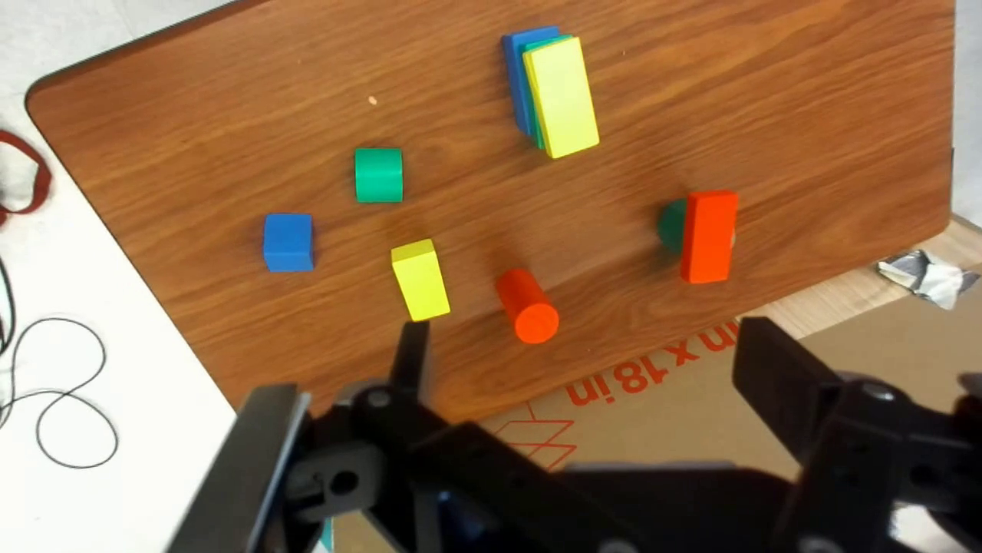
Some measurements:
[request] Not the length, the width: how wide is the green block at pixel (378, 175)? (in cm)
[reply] about 2.9 centimeters
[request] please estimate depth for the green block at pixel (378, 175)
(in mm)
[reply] about 347 millimeters
